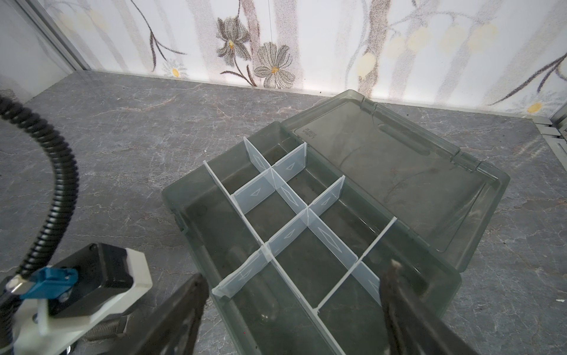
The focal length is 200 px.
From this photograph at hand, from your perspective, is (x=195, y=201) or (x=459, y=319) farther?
(x=195, y=201)

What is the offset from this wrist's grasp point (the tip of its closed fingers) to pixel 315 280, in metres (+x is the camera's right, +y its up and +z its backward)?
(0.033, -0.069, -0.144)

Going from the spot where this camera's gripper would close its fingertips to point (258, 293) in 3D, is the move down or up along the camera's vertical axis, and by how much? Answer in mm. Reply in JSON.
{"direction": "down", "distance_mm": 81}

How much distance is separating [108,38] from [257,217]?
607mm

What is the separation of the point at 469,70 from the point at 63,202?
56.2 centimetres

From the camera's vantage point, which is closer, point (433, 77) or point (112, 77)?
point (433, 77)

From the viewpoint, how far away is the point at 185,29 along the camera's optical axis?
0.451 metres

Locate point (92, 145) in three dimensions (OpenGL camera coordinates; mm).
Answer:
(-390, 50, -398)

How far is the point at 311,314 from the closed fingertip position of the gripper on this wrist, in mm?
118

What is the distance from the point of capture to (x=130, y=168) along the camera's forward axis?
0.361 metres

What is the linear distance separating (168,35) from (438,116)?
0.624 metres

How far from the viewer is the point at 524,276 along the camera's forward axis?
23.5 cm

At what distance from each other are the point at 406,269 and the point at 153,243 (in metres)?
0.334

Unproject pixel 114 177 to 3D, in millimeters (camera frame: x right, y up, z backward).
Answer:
(-304, -7, -350)

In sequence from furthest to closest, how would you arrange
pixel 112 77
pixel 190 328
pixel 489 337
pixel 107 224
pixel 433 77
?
pixel 112 77
pixel 433 77
pixel 107 224
pixel 489 337
pixel 190 328

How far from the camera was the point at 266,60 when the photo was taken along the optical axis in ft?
1.487

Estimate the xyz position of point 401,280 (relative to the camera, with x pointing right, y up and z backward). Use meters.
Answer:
(0.050, -0.044, -0.088)

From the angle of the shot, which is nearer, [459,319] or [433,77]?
[459,319]

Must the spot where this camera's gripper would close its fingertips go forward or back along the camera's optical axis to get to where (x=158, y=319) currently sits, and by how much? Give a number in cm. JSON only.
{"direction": "back", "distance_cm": 2.3}

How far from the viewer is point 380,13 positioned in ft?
1.139

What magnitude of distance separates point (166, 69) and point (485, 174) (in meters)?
0.717

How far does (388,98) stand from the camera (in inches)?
17.24

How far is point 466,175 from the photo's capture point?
0.314m

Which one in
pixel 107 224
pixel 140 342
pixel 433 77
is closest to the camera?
pixel 140 342

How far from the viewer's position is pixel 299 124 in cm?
40.0

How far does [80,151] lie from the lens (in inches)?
15.35

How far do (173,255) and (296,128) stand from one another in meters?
0.282
